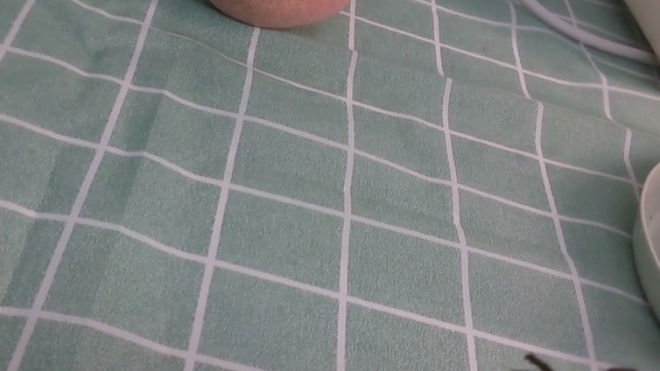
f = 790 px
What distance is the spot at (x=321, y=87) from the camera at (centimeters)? 35.4 cm
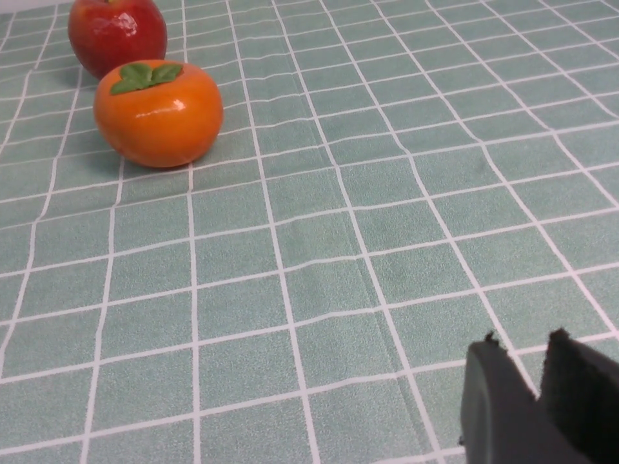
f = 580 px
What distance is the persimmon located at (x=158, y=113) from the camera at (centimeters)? 36.4 cm
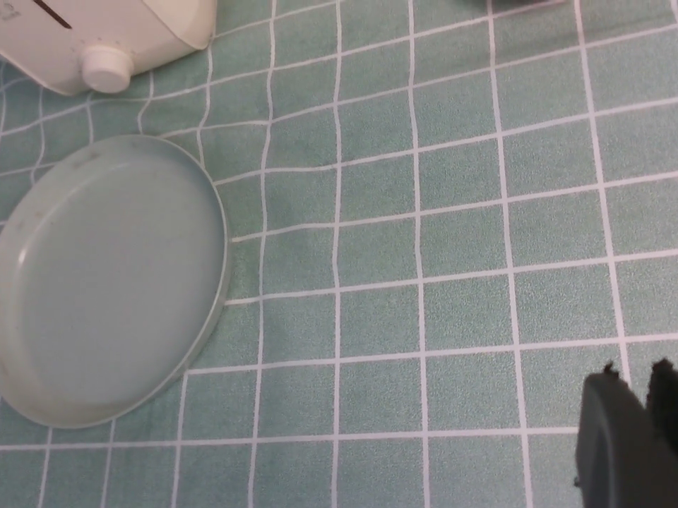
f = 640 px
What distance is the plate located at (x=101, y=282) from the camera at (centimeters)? 43.9 cm
